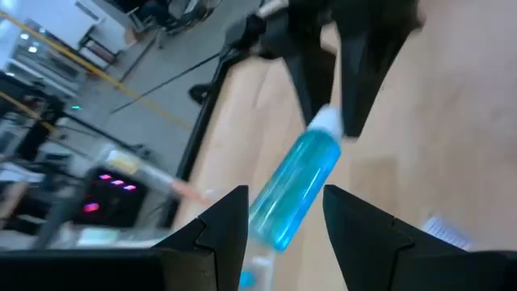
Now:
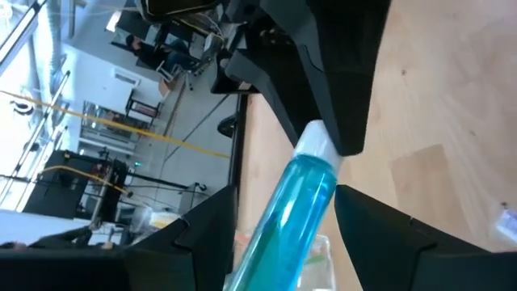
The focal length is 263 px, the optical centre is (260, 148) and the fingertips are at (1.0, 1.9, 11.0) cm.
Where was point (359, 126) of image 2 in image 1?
[362, 119]
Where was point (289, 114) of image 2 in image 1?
[309, 93]
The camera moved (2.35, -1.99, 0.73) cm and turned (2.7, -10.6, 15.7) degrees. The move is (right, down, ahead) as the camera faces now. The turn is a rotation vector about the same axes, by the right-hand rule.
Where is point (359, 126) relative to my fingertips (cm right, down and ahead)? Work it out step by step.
Match in image 1: (362, 119)
Lens distortion: small
Without the rotation = (362, 119) rotated by (-2.7, 10.6, -15.7) degrees = (410, 94)
Parallax in x = 410 - 359 = 51 px
Pixels from centre = 410 - 260 = 150 px
Depth = (focal length * move right - pixels from centre * move ahead) / parallax = (263 * 2.35 - 150 * 0.73) / 51 = (618.05 - 109.5) / 51 = 508.55 / 51 = 10.0 cm
Right of the camera = (x - centre x) * depth / focal length = (359 - 260) * 10.0 / 263 = 3.8 cm
Down from the camera = (y - centre y) * depth / focal length = (126 - 148) * 10.0 / 263 = -0.8 cm
From the fingertips = (right, down, depth) - fingertips = (3.8, -0.8, 10.0) - (1.0, 1.9, 11.0) = (2.8, -2.7, -1.0) cm
Between the fingers? no
